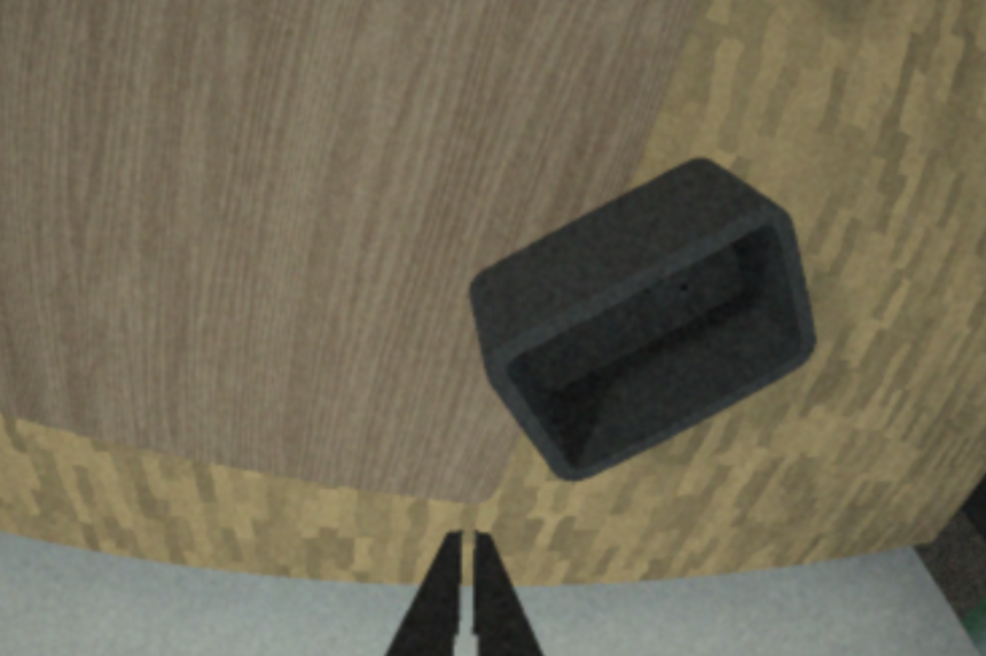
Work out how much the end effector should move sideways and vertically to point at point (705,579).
right by 17.7 cm and down by 24.6 cm
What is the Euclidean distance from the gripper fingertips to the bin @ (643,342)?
roughly 15.2 cm
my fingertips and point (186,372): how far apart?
roughly 16.9 cm
